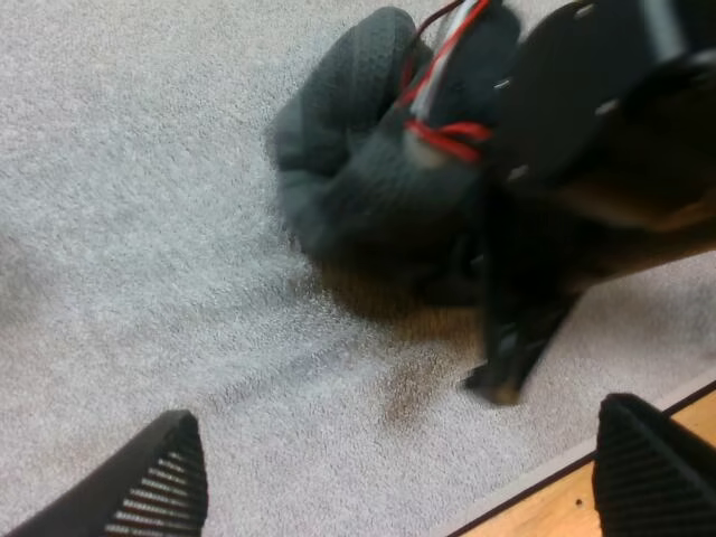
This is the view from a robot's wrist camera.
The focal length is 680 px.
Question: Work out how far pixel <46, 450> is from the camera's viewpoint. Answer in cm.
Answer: 29.5 cm.

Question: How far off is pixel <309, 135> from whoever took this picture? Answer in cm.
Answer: 36.7 cm.

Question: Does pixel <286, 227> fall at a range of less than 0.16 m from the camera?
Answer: No.

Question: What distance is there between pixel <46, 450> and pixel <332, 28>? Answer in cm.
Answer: 31.3 cm.

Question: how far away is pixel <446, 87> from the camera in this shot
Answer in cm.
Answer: 24.8 cm.

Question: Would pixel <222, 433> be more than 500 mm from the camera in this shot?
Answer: No.

